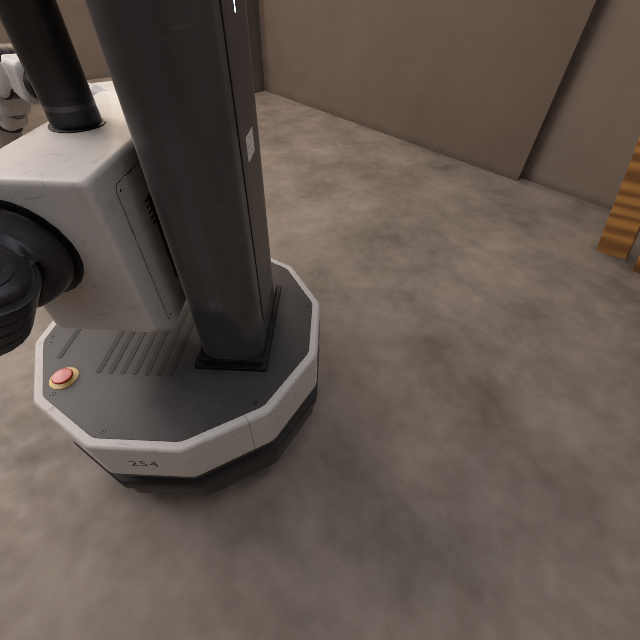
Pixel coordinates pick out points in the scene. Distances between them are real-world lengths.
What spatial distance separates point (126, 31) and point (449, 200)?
159.6 cm

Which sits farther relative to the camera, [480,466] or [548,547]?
[480,466]

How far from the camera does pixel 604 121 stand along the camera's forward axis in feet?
4.963

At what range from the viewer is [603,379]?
970 mm

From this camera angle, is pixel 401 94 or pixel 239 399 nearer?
pixel 239 399

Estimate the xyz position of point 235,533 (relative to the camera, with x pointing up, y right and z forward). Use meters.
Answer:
(-0.418, -0.165, 0.691)

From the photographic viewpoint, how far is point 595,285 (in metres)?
1.253

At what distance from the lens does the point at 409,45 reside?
1.899 meters

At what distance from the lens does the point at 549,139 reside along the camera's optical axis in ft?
5.533

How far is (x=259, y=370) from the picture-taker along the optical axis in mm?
646

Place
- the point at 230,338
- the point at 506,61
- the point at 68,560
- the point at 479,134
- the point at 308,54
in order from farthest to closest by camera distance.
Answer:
the point at 308,54, the point at 479,134, the point at 506,61, the point at 68,560, the point at 230,338

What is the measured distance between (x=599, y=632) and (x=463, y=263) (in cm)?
103.8

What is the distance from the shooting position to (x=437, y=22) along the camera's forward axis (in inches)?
68.87

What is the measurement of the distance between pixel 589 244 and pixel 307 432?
139.6 cm

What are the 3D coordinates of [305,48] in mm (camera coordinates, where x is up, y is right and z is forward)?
(1850, -99, 2407)

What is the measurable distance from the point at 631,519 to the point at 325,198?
147.8cm

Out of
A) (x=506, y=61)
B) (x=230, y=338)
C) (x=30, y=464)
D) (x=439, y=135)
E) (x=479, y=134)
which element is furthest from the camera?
(x=439, y=135)

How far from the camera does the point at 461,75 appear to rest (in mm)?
1783

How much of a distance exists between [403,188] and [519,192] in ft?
1.879

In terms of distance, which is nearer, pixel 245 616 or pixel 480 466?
pixel 245 616

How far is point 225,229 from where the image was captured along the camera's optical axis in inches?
17.83

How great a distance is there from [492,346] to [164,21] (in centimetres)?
103.5

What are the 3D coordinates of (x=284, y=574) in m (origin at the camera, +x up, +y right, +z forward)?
(-0.466, -0.065, 0.647)
